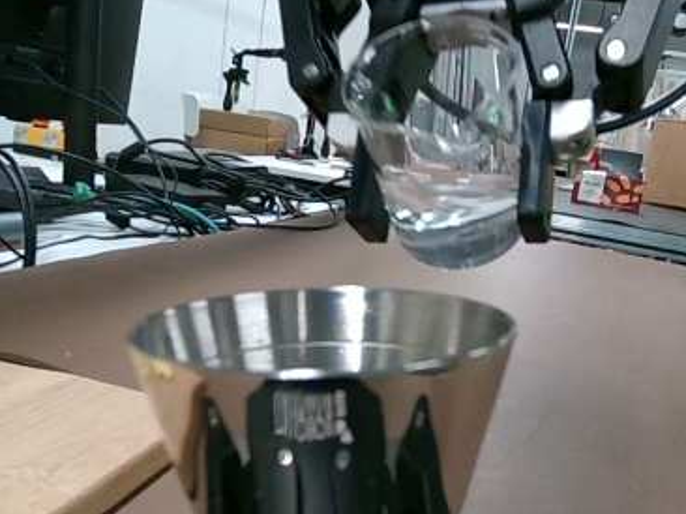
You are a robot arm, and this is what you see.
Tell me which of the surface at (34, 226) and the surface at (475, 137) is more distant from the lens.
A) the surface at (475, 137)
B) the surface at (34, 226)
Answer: B
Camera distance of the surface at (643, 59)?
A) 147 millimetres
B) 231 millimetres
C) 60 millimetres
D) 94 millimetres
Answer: B
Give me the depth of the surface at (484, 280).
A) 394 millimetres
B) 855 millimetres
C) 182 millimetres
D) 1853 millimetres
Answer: B
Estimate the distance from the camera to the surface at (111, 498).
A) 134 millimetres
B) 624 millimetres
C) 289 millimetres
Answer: C
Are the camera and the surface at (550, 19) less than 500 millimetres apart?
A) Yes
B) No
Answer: A
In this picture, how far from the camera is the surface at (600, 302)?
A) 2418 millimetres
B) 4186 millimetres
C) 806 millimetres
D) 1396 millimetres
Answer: C
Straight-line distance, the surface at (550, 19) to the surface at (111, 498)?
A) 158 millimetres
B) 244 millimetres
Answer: B
